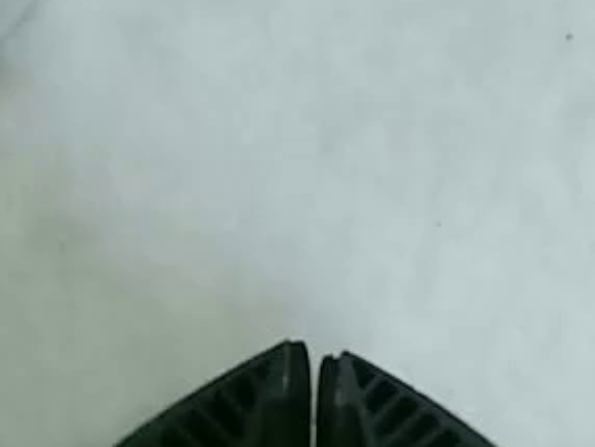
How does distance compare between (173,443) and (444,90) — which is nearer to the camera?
(173,443)

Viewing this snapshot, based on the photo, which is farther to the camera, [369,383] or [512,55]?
[512,55]

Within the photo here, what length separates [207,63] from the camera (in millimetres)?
167

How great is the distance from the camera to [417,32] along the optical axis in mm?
169

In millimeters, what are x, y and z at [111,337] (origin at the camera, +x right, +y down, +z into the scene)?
(-31, 19, 159)

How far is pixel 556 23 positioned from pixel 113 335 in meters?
0.096

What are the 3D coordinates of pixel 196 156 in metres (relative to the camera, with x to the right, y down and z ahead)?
(-0.017, -0.011, 0.165)

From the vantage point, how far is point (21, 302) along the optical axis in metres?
0.160

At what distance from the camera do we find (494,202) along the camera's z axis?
0.538 feet

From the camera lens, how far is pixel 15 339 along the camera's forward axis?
0.159 meters

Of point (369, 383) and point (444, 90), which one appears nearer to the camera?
point (369, 383)

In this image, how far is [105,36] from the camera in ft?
0.552

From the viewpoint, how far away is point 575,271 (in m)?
0.162

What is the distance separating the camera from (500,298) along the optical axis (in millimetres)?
161

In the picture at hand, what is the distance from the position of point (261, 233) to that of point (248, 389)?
0.041 meters

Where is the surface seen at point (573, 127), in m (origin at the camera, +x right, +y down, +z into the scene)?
(0.050, -0.017, 0.167)

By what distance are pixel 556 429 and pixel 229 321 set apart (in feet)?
0.194

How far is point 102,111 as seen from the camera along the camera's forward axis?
166 mm

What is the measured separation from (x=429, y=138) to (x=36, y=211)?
0.069 m
